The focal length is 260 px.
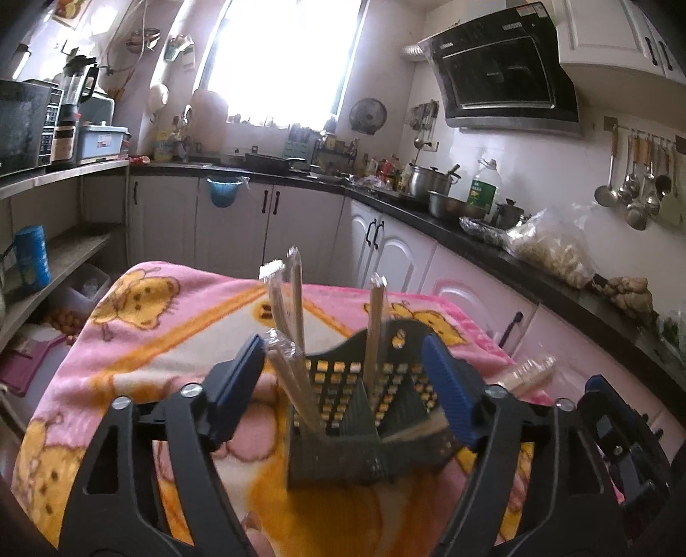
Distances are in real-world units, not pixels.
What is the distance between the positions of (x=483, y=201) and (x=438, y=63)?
89.8 cm

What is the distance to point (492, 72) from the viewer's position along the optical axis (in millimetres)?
835

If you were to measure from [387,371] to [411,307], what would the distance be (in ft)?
1.31

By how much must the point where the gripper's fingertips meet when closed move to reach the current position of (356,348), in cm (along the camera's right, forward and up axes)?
(1.1, 8.0, -2.7)

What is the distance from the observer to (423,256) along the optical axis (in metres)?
0.85

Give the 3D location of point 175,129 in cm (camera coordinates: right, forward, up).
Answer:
(-101.2, 118.2, 86.9)

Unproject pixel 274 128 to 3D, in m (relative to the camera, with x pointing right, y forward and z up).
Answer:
(-0.499, 1.686, 1.056)

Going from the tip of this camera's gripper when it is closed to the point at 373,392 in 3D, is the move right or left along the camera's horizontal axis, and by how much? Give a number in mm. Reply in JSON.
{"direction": "right", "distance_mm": 28}

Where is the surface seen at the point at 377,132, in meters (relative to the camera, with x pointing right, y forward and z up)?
(0.271, 1.879, 1.115)

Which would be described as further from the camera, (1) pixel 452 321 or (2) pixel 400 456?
(1) pixel 452 321

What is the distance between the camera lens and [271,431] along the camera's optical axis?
0.800 ft

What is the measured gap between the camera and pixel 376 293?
0.605 feet

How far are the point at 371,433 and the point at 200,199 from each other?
1.40m

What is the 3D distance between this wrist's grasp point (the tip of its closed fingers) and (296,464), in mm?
122

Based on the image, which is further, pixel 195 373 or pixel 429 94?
pixel 429 94

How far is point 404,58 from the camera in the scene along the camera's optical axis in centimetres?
166.9

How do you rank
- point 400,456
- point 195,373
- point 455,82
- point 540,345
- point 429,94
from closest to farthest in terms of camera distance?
point 400,456, point 195,373, point 540,345, point 455,82, point 429,94

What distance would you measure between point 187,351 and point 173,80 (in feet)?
6.49

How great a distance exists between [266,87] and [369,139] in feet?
3.01

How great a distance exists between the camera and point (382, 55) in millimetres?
1624

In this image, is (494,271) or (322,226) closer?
(494,271)

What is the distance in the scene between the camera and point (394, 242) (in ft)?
3.34

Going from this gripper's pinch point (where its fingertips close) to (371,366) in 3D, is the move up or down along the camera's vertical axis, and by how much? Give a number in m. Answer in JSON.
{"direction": "down", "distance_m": 0.043}

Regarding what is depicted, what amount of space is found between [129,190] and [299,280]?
4.792 feet

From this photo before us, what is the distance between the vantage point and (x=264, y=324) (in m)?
0.42

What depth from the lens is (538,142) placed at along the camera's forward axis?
2.828 feet

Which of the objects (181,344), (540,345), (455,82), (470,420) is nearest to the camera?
(470,420)
